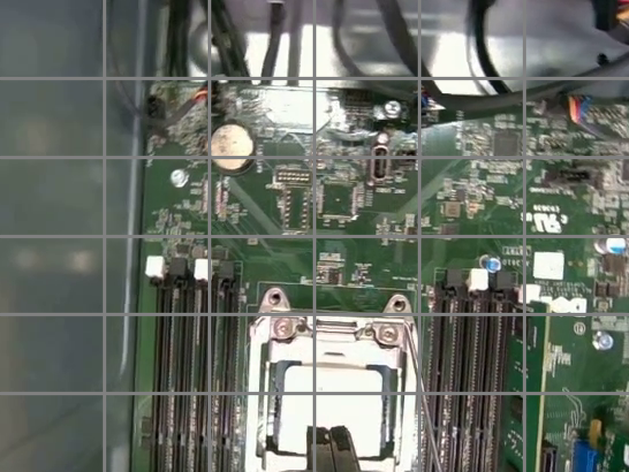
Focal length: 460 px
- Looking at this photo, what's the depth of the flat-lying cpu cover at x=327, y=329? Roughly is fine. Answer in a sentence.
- The camera is separated from the flat-lying cpu cover at x=327, y=329 by 0.20 m.
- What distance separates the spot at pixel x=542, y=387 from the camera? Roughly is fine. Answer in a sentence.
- From the look of it, the spot at pixel x=542, y=387 is 0.17 m from the camera.
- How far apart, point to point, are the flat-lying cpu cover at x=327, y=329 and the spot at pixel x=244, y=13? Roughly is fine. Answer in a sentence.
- The 3D distance between the flat-lying cpu cover at x=327, y=329 and the spot at pixel x=244, y=13 comes to 0.16 m.
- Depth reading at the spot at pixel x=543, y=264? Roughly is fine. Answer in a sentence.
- The spot at pixel x=543, y=264 is at a depth of 0.21 m.
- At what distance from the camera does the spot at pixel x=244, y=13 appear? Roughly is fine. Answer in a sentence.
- The distance between the lens and the spot at pixel x=244, y=13 is 0.23 m.
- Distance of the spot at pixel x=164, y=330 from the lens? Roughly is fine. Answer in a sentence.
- The depth of the spot at pixel x=164, y=330 is 0.20 m.
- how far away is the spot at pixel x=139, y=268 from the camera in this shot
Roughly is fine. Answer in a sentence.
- The spot at pixel x=139, y=268 has a depth from the camera of 0.21 m.
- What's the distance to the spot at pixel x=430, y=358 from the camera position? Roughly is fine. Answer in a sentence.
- The spot at pixel x=430, y=358 sits 0.20 m from the camera.
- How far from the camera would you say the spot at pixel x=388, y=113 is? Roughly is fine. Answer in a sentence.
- The spot at pixel x=388, y=113 appears at a camera distance of 0.21 m.
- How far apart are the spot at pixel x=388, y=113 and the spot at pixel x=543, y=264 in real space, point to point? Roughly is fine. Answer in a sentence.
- The estimated distance from the spot at pixel x=543, y=264 to the spot at pixel x=388, y=113 is 0.10 m.
